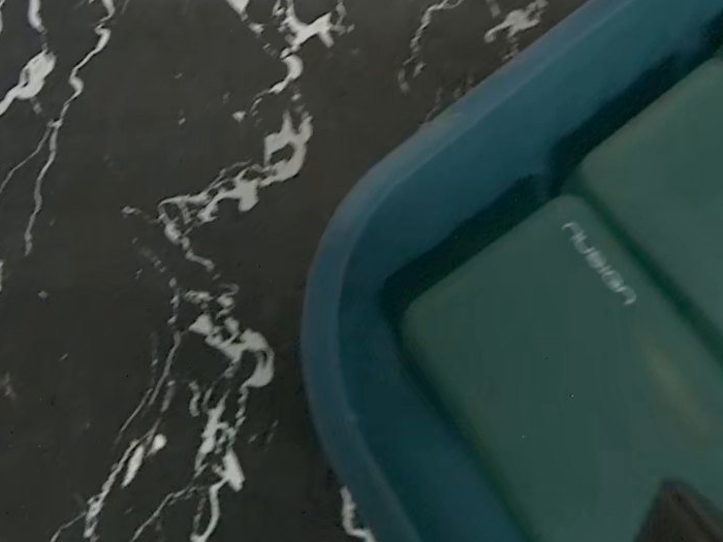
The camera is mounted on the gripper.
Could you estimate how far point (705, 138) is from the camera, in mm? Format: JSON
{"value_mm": 219}
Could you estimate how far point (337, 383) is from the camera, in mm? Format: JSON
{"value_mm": 158}
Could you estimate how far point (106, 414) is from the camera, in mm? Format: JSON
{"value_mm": 226}
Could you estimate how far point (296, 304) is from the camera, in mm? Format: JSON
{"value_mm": 237}
